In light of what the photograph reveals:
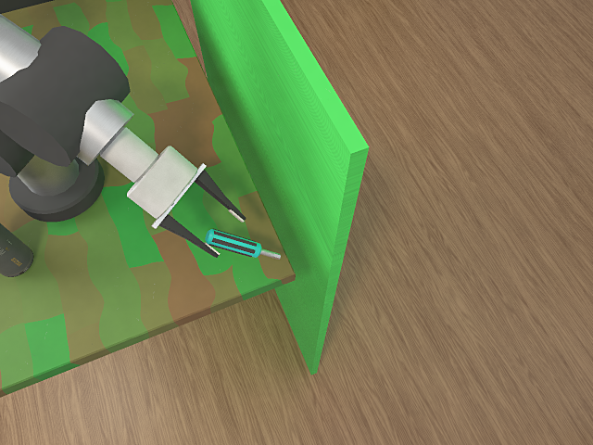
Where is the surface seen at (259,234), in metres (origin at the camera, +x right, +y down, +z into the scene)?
(-0.058, 0.018, 0.750)

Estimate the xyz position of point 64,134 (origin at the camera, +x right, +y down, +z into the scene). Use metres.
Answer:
(-0.245, -0.093, 0.503)

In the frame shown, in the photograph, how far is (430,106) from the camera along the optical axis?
2075mm

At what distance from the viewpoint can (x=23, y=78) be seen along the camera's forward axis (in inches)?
19.26

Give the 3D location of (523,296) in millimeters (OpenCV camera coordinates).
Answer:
(797, 259, 1675)

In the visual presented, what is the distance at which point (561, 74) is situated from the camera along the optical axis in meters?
2.164

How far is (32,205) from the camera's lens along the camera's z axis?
732mm

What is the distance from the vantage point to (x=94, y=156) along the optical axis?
0.537 m

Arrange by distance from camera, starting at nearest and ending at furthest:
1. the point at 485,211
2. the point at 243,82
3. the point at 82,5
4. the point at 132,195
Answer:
1. the point at 132,195
2. the point at 243,82
3. the point at 82,5
4. the point at 485,211

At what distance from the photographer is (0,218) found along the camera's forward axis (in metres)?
0.761

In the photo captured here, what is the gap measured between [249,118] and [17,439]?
1266 millimetres

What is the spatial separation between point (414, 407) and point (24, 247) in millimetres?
1241

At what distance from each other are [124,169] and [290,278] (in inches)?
11.64

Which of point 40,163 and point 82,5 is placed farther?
point 82,5

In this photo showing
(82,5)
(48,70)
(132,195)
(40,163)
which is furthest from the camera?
(82,5)

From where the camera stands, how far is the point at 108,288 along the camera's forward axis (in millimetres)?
707

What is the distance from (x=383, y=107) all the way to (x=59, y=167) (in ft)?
5.257

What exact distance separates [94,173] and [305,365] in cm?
103.2

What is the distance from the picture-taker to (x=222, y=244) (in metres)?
0.621

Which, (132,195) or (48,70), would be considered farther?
(132,195)

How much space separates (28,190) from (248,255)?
0.381 meters

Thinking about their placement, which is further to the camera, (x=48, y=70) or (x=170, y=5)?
(x=170, y=5)

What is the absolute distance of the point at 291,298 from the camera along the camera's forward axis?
133.0cm
